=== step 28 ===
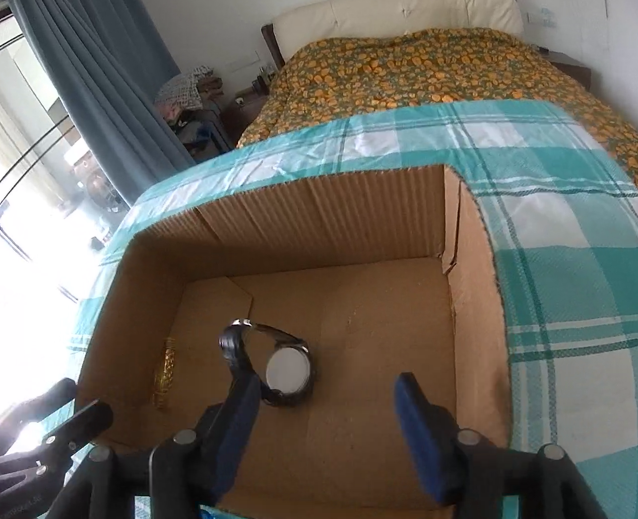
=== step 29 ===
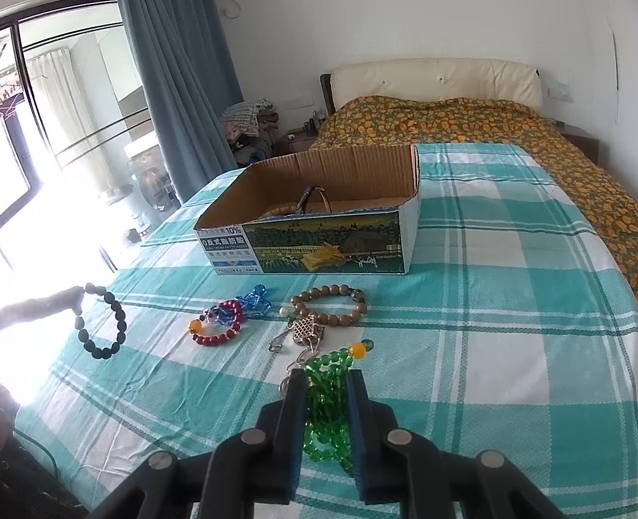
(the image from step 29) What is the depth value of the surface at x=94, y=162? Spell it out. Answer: Two hundred forty-two centimetres
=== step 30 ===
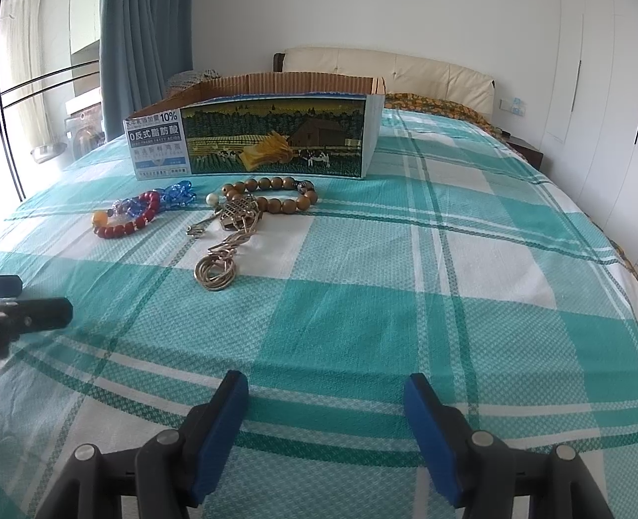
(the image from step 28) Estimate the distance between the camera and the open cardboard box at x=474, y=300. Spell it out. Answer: Sixteen centimetres
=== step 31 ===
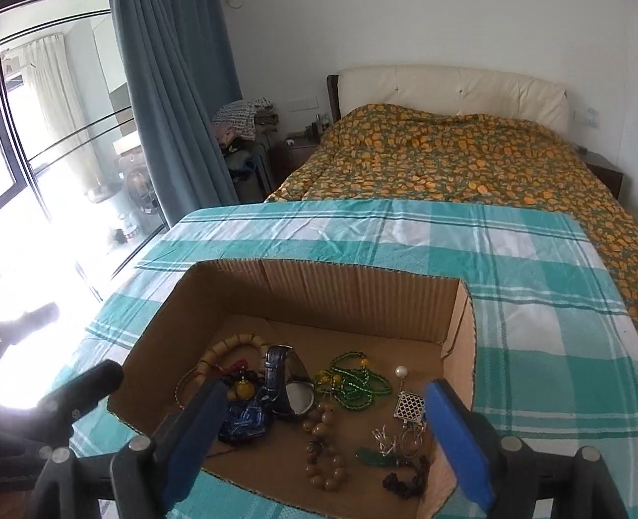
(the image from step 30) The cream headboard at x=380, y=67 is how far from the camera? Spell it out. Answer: One hundred ninety-four centimetres
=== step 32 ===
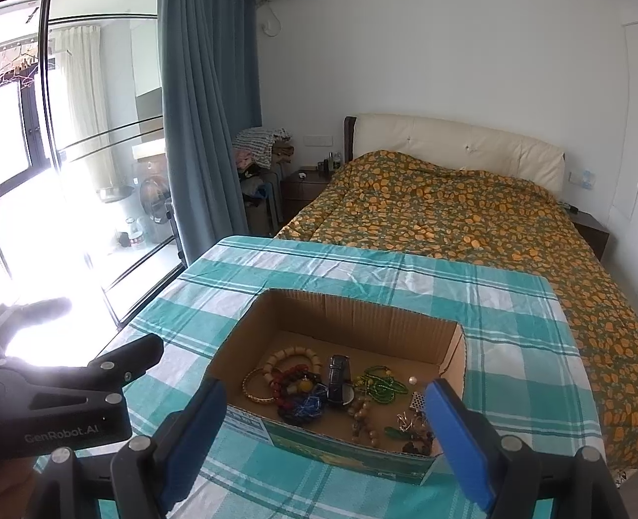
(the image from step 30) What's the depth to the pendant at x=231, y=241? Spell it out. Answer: Twenty centimetres
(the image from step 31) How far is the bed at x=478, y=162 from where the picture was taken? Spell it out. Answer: One hundred thirty-nine centimetres
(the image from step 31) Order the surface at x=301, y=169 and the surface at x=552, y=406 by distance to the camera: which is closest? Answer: The surface at x=552, y=406
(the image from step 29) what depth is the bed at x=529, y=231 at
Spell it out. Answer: Thirty-four centimetres
